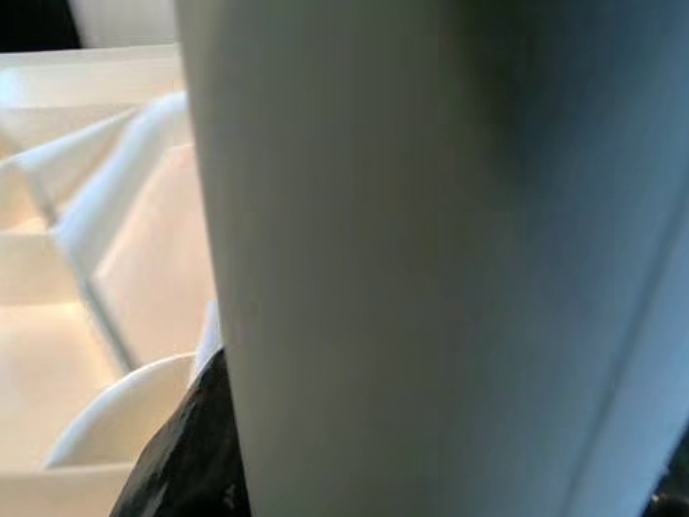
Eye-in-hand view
Given 91mm, is the spot at (589, 115) nearer the camera than that?
A: No
B: Yes
Answer:
B: Yes
Depth to the spot at (589, 72), please.
A: 42mm
B: 236mm
C: 133mm
D: 75mm
Answer:
A: 42mm
Estimate the camera's range to the spot at (646, 332).
A: 33mm
B: 20mm
C: 52mm
Answer:
C: 52mm
How far would I have to move to get from the spot at (496, 43) to the spot at (272, 185) in a straight line?
A: 22mm
B: 35mm
C: 55mm
Answer:
A: 22mm
Report the depth value at the spot at (272, 185).
A: 104mm
B: 50mm
C: 216mm
Answer:
B: 50mm
What's the range from the camera to the spot at (144, 501)?
A: 104mm
B: 58mm
C: 184mm
D: 327mm
Answer:
B: 58mm
